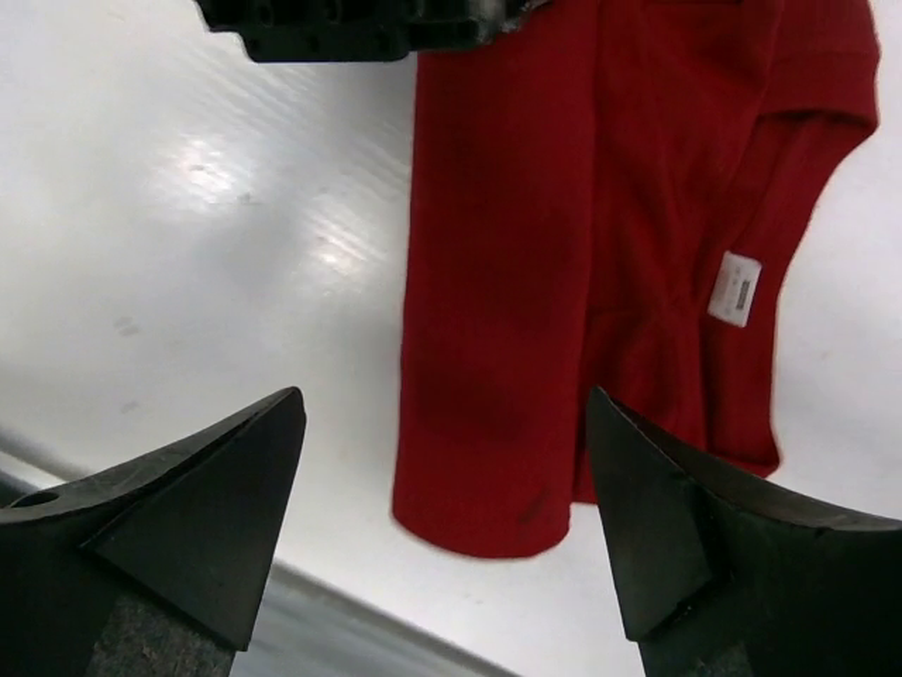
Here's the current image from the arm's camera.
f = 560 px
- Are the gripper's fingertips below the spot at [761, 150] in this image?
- yes
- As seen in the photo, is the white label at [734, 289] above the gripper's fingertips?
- yes
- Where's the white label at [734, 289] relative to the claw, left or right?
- right
